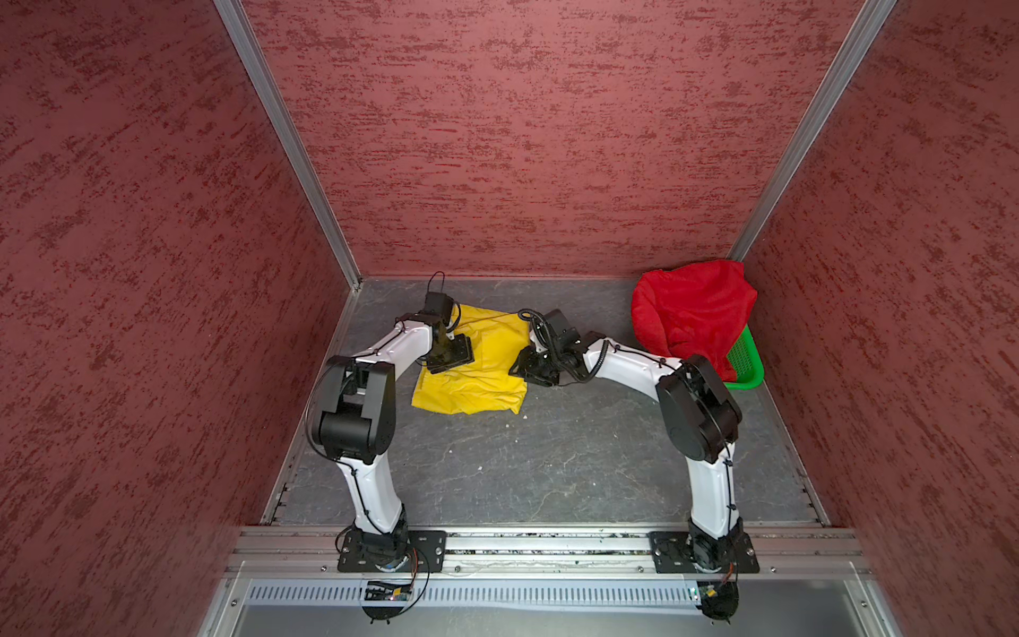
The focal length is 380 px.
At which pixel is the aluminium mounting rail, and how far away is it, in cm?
(784, 550), 77.0 cm
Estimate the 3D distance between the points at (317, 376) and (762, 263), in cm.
128.7
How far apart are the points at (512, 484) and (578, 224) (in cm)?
70.6
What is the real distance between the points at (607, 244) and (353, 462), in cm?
90.2
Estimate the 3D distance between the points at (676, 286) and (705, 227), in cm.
19.6
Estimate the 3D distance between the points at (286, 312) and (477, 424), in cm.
52.9
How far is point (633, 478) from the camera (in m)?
0.851
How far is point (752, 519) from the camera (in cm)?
80.1
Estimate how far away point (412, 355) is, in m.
0.649
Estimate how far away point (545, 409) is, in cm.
95.1
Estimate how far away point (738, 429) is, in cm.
56.4
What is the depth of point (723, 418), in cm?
54.4
